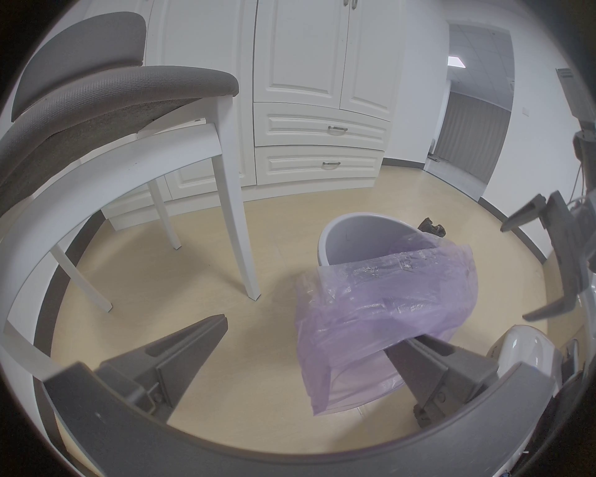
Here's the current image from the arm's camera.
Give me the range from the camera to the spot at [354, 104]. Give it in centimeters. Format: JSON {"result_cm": 61.7}
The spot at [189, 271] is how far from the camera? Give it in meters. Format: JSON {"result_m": 0.439}
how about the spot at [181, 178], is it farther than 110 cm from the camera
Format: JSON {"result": false}
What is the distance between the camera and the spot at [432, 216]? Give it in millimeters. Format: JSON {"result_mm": 808}
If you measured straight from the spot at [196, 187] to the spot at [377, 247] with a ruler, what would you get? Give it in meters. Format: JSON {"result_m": 0.729}
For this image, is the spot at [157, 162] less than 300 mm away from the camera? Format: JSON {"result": true}
